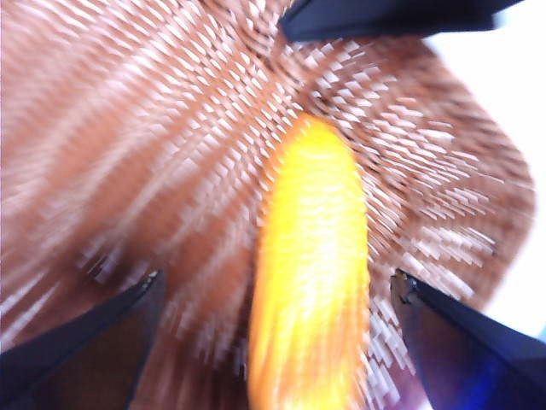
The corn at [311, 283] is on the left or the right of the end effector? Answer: Right.
